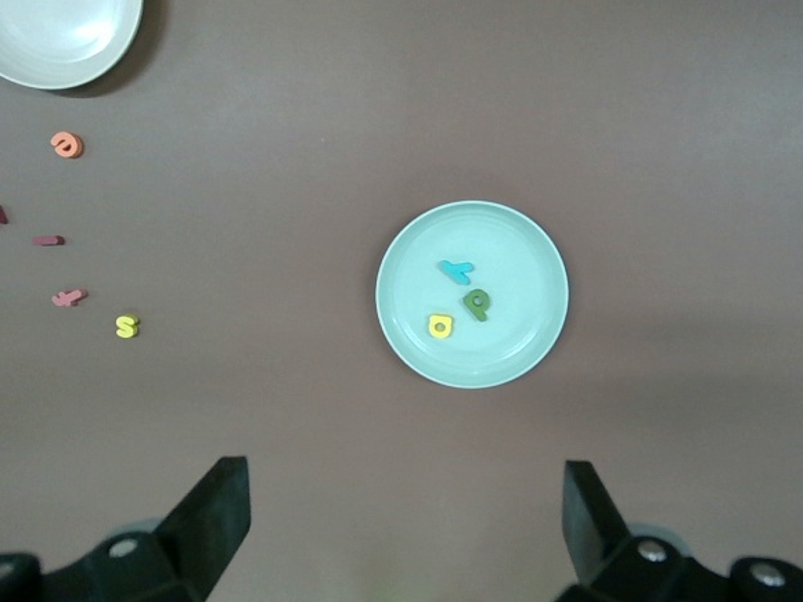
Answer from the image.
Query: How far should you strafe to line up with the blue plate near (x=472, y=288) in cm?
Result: right 4.3
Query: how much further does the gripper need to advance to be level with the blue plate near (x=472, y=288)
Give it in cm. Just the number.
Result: 41.1
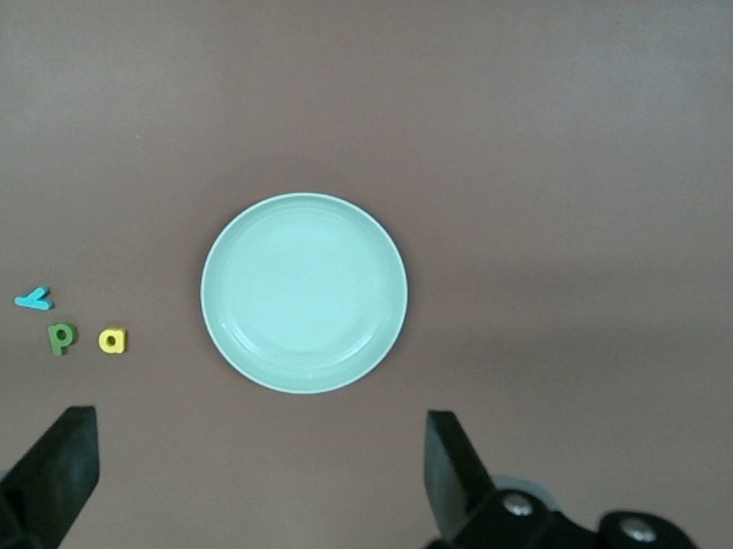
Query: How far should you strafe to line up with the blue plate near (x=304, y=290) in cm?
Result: right 1.6
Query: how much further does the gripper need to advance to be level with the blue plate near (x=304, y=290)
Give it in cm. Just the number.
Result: 38.9
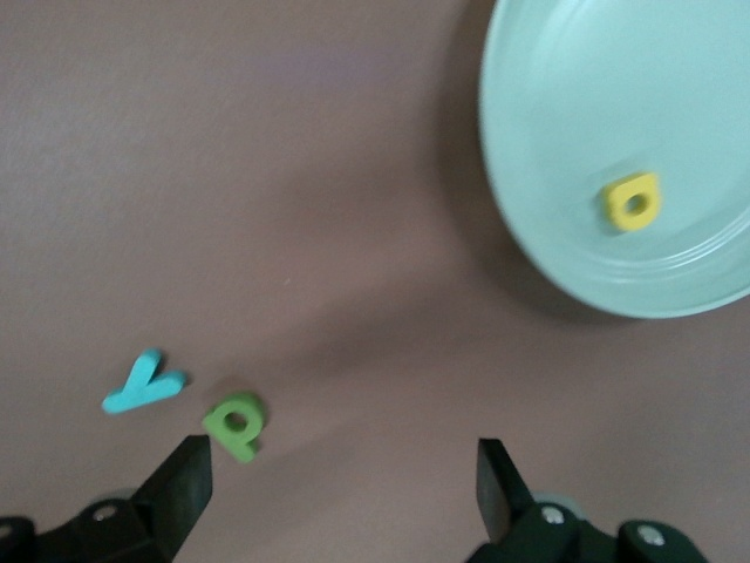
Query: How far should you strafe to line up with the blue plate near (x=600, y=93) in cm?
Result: right 11.1
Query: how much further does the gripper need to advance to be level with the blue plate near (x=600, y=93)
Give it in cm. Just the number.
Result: 5.3
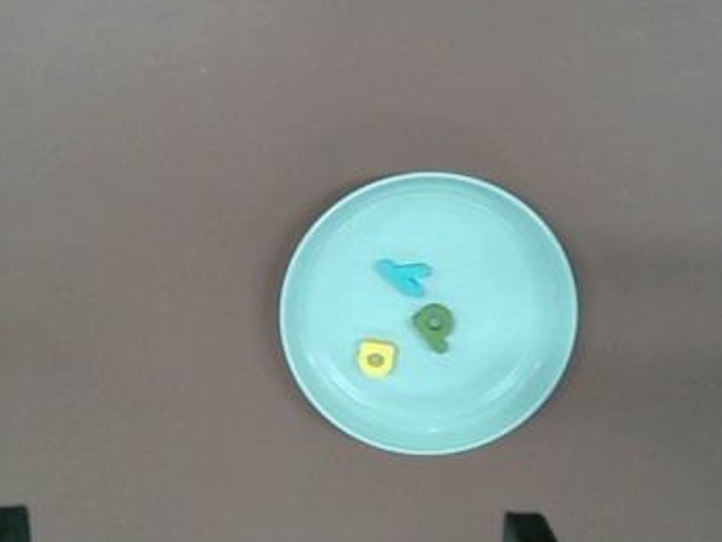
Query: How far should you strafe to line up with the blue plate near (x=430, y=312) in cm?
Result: right 8.6
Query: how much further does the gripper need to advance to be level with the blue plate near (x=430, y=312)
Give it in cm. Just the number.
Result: 39.1
